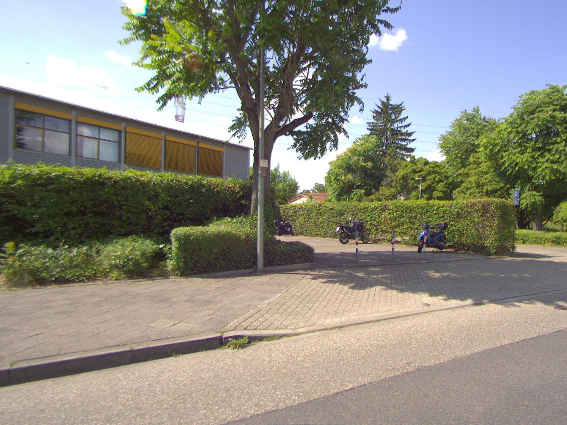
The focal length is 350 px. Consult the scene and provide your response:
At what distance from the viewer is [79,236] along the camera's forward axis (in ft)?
33.2

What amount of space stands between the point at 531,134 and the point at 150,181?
24.0 m

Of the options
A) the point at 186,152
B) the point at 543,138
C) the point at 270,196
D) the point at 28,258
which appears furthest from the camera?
the point at 186,152

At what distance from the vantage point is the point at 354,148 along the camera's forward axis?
33.2 meters

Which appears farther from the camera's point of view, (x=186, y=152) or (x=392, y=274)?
(x=186, y=152)

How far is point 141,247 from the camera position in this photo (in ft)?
25.7

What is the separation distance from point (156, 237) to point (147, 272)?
57.6 inches

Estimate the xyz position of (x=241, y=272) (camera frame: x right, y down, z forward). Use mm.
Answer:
(-971, 1361, 8300)

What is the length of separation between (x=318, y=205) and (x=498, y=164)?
43.1 ft

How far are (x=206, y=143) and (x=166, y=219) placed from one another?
1761 cm

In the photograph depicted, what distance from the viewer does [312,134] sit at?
10974mm

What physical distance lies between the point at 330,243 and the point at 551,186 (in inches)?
546

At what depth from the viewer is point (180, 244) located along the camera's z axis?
800cm

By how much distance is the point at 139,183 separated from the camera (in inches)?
360

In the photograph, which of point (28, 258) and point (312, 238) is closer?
point (28, 258)

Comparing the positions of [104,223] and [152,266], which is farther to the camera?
[104,223]

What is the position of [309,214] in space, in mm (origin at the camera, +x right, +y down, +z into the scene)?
(2016, 138, 26048)

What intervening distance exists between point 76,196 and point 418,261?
30.7ft

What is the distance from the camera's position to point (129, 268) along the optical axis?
25.6ft

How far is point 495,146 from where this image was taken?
21.6 m

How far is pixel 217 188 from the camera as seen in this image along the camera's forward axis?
33.5ft

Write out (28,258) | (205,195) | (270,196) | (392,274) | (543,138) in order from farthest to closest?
(543,138) → (270,196) → (205,195) → (392,274) → (28,258)

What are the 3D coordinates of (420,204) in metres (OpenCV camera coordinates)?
(6.59, -0.37, 16.39)
